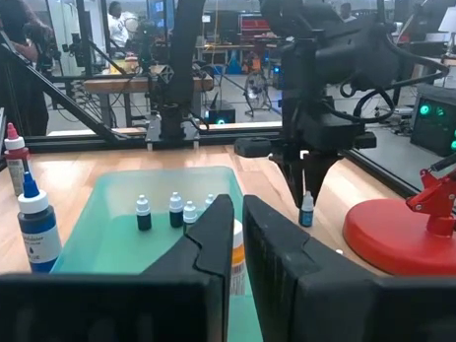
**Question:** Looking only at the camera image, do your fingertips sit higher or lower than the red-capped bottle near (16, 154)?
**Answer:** The fingertips are lower in the camera image.

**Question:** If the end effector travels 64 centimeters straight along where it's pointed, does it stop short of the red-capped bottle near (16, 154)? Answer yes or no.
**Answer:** no

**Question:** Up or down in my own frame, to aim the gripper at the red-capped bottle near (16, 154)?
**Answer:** Go down.

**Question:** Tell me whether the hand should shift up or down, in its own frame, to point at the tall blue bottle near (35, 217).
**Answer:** You'd move down.

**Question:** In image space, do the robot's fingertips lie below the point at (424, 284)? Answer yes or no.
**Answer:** No.

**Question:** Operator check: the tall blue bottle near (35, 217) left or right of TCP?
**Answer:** Going by the photo, left.

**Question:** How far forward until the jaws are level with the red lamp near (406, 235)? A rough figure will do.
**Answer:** Still 22 centimeters.

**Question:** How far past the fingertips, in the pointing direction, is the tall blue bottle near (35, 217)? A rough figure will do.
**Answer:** Estimated 15 centimeters.

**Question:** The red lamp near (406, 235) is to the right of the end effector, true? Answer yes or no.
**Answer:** yes

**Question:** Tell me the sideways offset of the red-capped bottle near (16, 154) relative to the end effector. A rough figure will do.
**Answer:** 24 centimeters to the left.

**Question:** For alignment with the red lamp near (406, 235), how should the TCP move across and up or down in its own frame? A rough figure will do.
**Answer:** Shift 22 centimeters to the right and 15 centimeters down.

